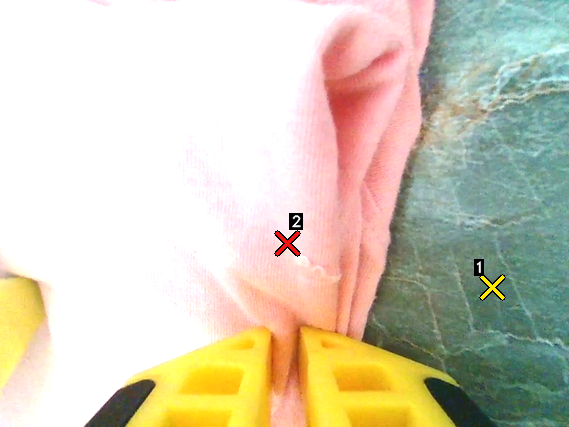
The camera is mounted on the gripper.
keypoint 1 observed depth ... 6.9 cm.
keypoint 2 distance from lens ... 8.2 cm.
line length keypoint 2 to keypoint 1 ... 4.4 cm.
